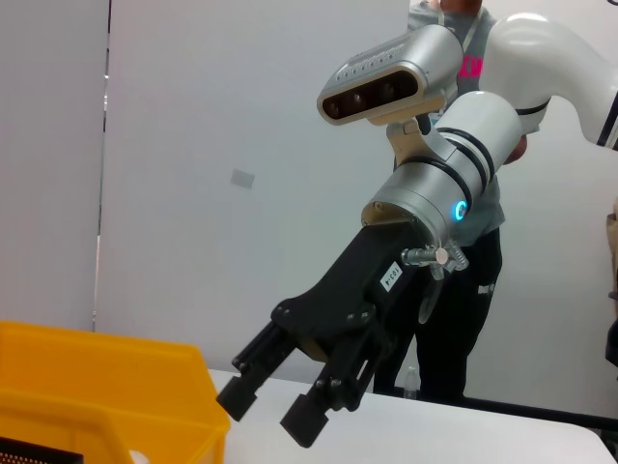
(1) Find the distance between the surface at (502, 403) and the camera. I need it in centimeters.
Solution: 260.3
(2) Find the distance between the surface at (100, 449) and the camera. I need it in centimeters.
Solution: 35.8
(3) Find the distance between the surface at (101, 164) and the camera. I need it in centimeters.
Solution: 82.0
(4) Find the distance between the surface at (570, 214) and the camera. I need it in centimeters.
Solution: 242.3
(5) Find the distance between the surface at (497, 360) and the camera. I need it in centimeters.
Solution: 256.3
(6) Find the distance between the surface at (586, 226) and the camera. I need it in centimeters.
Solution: 242.1
